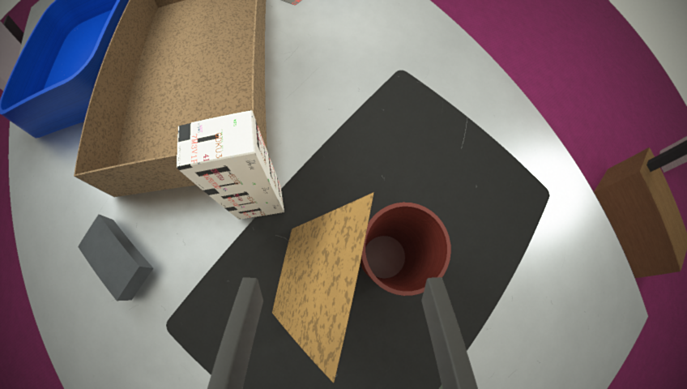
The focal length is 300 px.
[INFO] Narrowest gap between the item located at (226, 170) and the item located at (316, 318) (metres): 0.019 m
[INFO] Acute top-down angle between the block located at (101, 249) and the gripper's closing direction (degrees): 36 deg
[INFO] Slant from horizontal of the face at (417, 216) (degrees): 83 deg
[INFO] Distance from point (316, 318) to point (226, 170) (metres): 0.100 m
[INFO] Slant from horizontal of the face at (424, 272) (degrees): 83 deg
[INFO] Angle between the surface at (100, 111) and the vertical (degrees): 0 deg
